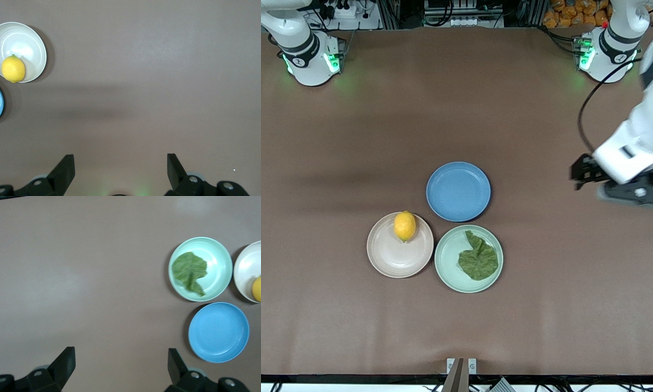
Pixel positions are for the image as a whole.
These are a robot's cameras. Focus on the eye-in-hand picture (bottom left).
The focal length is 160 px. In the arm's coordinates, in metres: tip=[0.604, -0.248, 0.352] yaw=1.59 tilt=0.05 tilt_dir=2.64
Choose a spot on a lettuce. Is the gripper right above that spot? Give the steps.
Lettuce: pixel (188, 269)
Where the gripper would land: (126, 310)
Error right in the picture ~ 0.200 m
Error up in the picture ~ 0.128 m
Picture right, in the arm's axes = (cos(yaw), sin(yaw)) = (cos(1.59), sin(1.59)) = (-0.019, 1.000)
Picture up, in the arm's axes = (-sin(yaw), cos(yaw)) = (-1.000, -0.019)
Move = error right * picture right + error up * picture up = 0.200 * (-0.019, 1.000) + 0.128 * (-1.000, -0.019) = (-0.132, 0.198) m
Target = tip + move = (0.604, -0.248) + (-0.132, 0.198) = (0.472, -0.050) m
Distance to move = sqrt((-0.132)**2 + 0.198**2) = 0.238 m
Lined up (within 0.02 m)? 0.238 >= 0.02, so no
